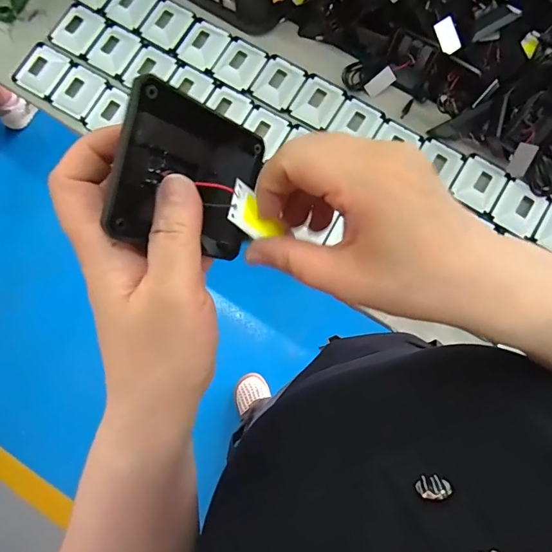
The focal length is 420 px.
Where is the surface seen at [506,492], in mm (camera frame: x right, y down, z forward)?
(95, 89, 173)

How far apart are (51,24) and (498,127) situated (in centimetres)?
71.4

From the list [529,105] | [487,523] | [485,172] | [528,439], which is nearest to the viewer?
[487,523]

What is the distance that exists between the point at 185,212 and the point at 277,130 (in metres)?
0.505

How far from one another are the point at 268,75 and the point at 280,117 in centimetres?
6.8

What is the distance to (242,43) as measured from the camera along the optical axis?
0.677 meters

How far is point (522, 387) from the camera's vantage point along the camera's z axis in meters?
0.209

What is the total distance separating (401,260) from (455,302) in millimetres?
34

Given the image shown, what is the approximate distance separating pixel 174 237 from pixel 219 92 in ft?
1.832

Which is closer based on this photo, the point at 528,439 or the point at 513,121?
the point at 528,439

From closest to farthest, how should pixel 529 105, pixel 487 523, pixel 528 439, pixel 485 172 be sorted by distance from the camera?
pixel 487 523 → pixel 528 439 → pixel 529 105 → pixel 485 172

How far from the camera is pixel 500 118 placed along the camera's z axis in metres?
0.579

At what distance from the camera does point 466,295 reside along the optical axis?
0.601ft

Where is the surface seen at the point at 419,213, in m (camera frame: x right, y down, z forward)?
(0.057, -0.025, 0.168)

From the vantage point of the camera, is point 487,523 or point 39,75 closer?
point 487,523

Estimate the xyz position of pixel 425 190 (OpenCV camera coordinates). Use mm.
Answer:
(61, -35, 171)

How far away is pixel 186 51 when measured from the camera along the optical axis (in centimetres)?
66.3

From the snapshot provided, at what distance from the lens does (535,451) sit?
18.2 cm

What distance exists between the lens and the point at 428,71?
633 mm

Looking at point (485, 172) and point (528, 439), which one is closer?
point (528, 439)

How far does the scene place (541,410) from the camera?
0.199 meters

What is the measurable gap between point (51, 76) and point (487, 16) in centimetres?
65.9

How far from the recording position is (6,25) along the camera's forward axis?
2.266 feet
